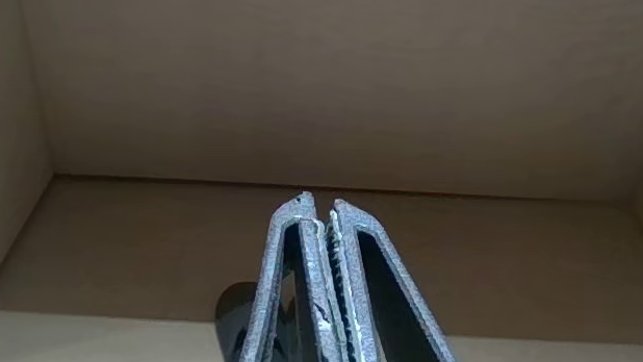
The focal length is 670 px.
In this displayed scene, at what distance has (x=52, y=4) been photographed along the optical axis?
1.166 meters

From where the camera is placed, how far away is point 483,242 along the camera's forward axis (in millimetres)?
1242

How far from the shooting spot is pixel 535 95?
1.254 metres

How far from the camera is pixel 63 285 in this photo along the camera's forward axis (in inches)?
42.73

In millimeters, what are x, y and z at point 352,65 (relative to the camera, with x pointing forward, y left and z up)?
(1227, -50, 205)

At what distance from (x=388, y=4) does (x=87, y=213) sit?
0.666 metres

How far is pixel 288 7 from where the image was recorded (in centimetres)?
117.4

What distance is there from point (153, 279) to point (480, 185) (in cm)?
66.4

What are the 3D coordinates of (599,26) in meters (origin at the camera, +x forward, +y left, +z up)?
(1.188, -0.465, 0.257)

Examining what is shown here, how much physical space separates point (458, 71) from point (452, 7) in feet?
0.377

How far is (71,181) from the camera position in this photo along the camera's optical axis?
1324 mm

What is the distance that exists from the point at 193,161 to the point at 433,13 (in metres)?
0.529

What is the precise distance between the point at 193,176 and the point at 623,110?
32.28 inches

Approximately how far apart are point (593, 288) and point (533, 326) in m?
0.154

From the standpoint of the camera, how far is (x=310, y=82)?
4.076 ft

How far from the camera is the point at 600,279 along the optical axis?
117.6 centimetres

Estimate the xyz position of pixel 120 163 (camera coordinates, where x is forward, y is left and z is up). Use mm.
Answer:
(1332, 410, 34)

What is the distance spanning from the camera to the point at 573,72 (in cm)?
123.1
